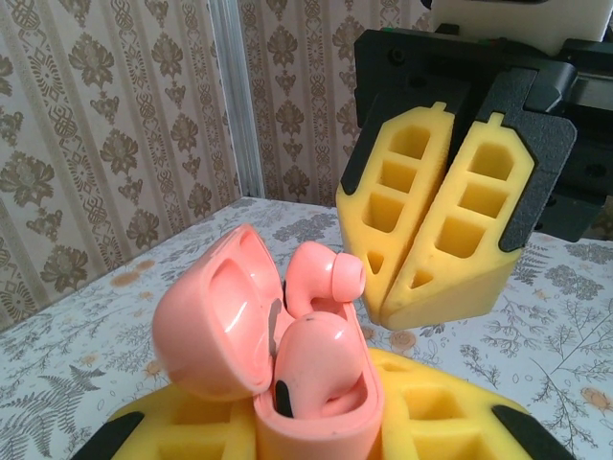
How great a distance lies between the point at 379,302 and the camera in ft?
0.343

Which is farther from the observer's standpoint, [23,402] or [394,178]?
[23,402]

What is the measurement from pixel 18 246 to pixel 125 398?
292 mm

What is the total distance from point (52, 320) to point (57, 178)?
0.649ft

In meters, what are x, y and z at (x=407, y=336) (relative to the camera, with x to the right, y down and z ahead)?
(0.102, 0.111, 0.389)

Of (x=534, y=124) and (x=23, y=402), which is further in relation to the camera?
(x=23, y=402)

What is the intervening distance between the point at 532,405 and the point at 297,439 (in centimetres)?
33.2

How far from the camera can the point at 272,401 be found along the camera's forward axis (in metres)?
0.060

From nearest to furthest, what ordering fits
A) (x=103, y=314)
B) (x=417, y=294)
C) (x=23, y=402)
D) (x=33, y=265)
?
(x=417, y=294)
(x=23, y=402)
(x=103, y=314)
(x=33, y=265)

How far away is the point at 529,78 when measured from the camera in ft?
0.343

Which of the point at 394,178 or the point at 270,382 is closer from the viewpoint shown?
the point at 270,382

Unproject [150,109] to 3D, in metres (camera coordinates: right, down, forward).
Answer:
(-0.273, -0.208, 0.637)

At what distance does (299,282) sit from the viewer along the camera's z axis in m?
0.092

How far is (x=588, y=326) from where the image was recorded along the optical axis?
0.378 meters

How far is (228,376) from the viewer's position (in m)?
0.056

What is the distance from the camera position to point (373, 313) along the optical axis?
0.107m

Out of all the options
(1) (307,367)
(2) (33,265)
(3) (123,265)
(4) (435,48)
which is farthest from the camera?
(3) (123,265)

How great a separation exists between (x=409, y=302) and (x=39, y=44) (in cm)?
59.9

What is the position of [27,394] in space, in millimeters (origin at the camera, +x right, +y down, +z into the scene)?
(-277, 160, 362)

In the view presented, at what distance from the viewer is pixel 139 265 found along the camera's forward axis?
580 mm

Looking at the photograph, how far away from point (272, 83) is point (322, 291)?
73.9cm

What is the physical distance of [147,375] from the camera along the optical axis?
37.1 cm

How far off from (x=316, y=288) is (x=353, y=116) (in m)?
0.653
